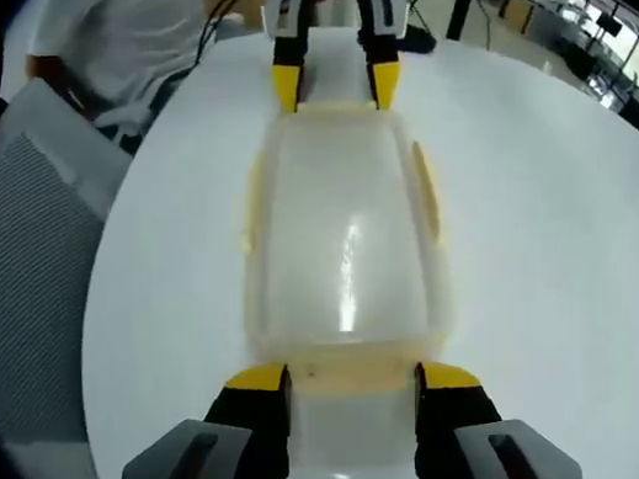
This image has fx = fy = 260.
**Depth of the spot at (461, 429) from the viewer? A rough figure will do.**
About 0.05 m.

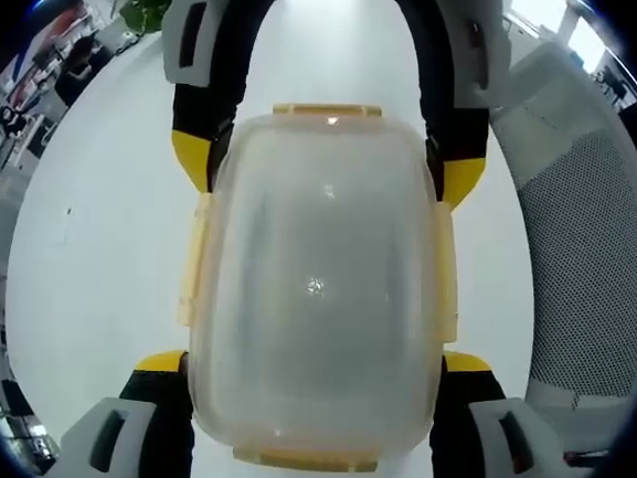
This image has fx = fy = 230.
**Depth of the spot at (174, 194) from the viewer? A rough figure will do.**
About 0.19 m.

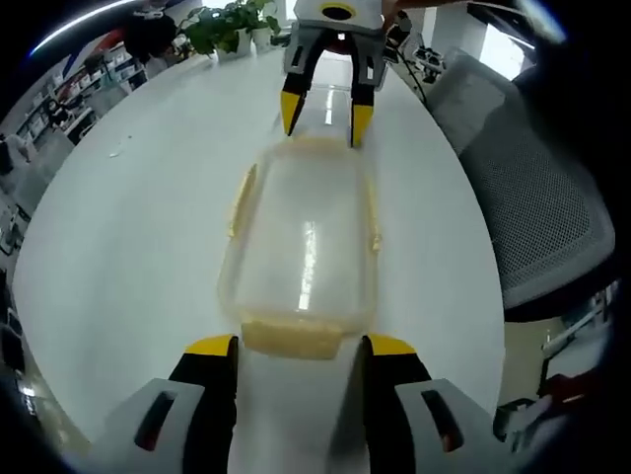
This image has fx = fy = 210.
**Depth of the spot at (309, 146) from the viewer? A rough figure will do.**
About 0.22 m.

